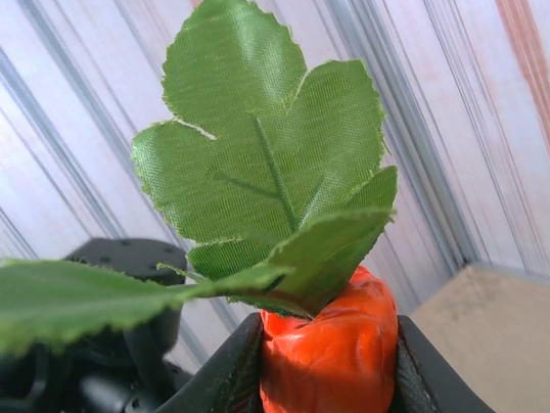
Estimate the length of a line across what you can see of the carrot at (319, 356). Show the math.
Actual size ≈ 2.8 cm
Edge pixels: (263, 356), (395, 356)
Size in the image = 395 − 263 = 132 px
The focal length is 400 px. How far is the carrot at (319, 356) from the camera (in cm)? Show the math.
Depth = focal length × actual size / size in the image = 400 × 2.8 / 132 = 8.5 cm
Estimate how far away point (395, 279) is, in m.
0.840
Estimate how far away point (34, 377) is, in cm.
24.2
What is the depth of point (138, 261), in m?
0.233
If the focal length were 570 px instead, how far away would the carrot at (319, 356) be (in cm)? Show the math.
Depth = focal length × actual size / size in the image = 570 × 2.8 / 132 = 12.1 cm
